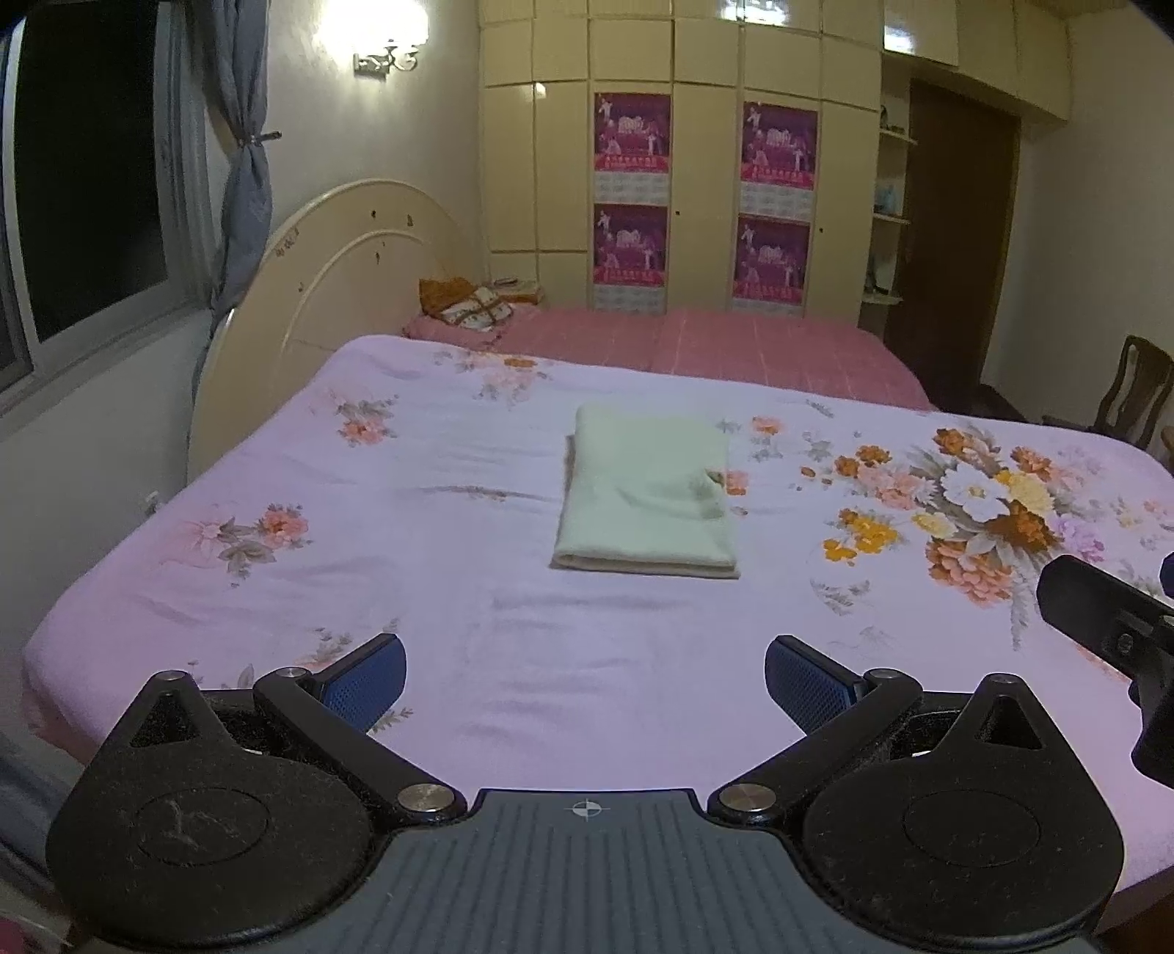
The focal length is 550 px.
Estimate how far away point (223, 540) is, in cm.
52.2
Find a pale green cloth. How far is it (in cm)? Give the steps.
Pixel: (645, 498)
Edge pixels: (567, 485), (726, 495)
Size in the image = √((726 − 567)² + (495 − 485)²) = 159 px
True size ≈ 18.1 cm
Depth = focal length × true size / size in the image = 550 × 18.1 / 159 = 62.6 cm
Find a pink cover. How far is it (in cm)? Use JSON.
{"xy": [704, 345], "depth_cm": 190.4}
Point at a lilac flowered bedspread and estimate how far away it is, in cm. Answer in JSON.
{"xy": [411, 573], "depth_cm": 52.9}
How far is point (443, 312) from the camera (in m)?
2.08
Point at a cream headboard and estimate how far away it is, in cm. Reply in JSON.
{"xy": [338, 294], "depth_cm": 151.6}
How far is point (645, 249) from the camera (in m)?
2.68
